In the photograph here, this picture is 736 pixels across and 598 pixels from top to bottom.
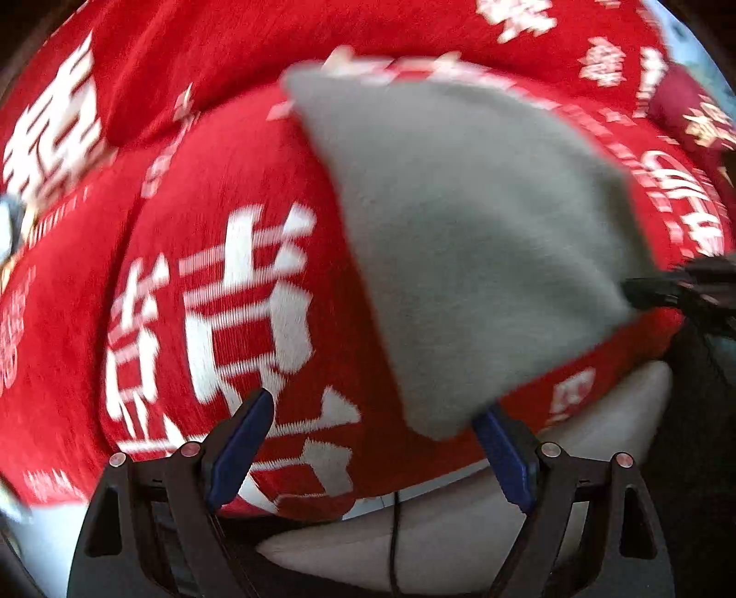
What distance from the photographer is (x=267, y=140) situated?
0.690 ft

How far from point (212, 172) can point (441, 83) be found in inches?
8.65

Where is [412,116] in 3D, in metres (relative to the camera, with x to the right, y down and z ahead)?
(0.025, -0.114, 0.135)

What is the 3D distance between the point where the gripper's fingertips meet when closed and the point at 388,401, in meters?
0.021

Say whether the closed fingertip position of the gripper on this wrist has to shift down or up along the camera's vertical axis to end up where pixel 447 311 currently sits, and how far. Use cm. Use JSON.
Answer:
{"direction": "up", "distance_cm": 3.5}

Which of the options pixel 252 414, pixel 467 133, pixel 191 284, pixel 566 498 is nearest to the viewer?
pixel 566 498

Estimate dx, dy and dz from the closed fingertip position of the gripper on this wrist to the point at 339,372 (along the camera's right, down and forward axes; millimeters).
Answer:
(-16, -4, 13)

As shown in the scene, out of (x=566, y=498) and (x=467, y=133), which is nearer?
(x=566, y=498)

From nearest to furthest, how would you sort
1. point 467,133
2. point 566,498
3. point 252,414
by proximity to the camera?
point 566,498
point 252,414
point 467,133

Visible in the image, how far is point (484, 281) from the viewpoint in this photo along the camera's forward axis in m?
0.105

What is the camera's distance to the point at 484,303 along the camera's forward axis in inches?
4.11

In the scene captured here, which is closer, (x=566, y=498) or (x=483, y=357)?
(x=566, y=498)

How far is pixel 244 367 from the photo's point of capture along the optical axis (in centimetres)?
14.2

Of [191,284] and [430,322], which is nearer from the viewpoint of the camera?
[430,322]

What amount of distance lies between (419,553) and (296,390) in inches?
5.42

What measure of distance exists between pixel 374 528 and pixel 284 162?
27.6cm

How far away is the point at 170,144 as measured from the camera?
0.277m

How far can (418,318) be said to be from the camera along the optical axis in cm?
10.5

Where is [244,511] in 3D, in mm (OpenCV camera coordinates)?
(-89, 140, 150)

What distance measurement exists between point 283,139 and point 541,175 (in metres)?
0.205

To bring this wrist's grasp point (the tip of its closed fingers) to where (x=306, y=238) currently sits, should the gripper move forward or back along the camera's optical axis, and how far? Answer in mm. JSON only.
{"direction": "forward", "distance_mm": 29}

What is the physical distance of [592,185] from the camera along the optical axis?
12.5 cm

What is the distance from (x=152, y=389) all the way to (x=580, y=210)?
0.283m

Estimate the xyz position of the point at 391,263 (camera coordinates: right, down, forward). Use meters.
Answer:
(0.008, -0.019, 0.107)

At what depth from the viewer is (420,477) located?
6.65 inches

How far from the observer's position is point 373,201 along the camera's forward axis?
4.28 inches

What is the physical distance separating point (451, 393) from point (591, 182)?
0.527 ft
